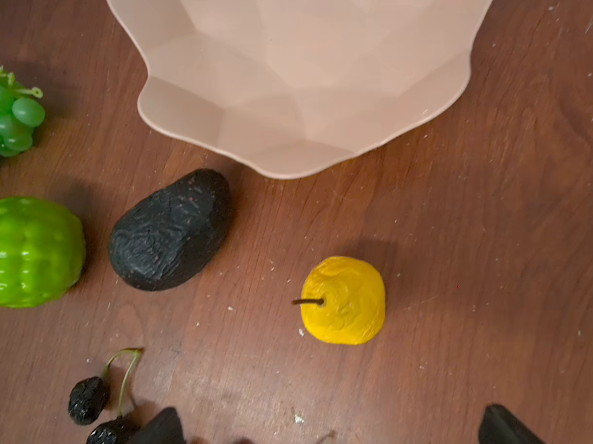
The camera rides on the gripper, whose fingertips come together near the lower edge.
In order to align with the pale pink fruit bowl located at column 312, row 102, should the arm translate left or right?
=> I'm going with left.
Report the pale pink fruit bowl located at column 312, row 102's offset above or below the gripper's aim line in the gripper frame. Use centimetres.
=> It's 6.0 centimetres up in the gripper's frame.
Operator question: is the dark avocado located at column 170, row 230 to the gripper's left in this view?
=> Yes
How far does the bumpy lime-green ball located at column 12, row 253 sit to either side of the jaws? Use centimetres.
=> Maybe 20.5 centimetres left.
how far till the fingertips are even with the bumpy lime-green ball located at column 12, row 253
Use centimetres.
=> Approx. 12.8 centimetres.
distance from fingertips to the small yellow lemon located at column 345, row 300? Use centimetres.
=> Close to 9.2 centimetres.
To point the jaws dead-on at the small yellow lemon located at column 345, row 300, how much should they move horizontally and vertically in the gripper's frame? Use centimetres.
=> Move the gripper 0.9 centimetres right and 2.5 centimetres down.
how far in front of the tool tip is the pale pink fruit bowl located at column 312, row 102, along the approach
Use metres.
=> 0.202 metres from the fingertips.
